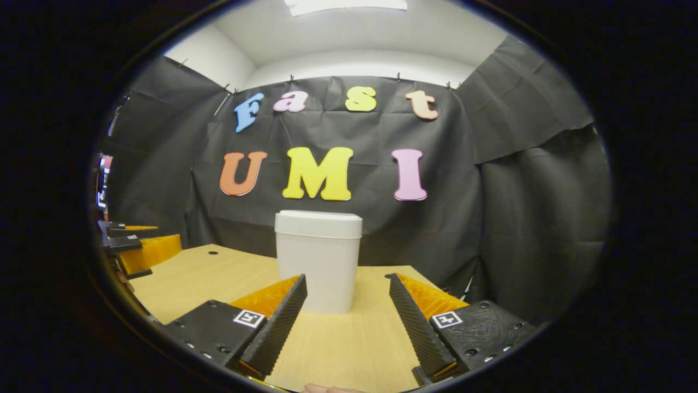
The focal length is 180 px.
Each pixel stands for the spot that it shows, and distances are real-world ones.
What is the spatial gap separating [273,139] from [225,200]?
1.648 feet

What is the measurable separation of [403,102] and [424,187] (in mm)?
623

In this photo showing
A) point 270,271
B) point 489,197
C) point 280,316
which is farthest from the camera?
point 489,197

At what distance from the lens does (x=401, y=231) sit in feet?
2.69

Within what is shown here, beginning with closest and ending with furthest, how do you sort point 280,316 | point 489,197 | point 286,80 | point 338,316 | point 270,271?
1. point 280,316
2. point 338,316
3. point 270,271
4. point 489,197
5. point 286,80

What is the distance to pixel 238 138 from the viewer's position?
0.88 m

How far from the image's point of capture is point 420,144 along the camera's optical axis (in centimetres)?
83.2

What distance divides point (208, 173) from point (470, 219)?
1.60m

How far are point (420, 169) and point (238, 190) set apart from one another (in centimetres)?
100.6

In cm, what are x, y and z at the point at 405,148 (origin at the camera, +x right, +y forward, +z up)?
(28.5, 84.7, 32.5)

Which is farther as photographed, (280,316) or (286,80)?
(286,80)

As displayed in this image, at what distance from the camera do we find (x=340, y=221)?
1.191 feet

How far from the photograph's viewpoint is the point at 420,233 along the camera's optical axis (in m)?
0.81

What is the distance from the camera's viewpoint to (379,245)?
2.713 feet

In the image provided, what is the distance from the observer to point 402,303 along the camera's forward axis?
0.11 m

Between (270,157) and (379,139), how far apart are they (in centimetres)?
62.0

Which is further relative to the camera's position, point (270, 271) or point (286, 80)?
point (286, 80)

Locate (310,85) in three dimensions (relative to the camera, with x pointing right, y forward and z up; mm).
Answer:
(-288, 931, 933)

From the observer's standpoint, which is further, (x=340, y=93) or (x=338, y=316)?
(x=340, y=93)

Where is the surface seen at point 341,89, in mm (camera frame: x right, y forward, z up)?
(-65, 916, 841)

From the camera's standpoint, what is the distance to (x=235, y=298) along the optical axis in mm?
346

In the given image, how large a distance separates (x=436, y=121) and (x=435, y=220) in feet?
2.13

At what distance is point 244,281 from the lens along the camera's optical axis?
0.47 m
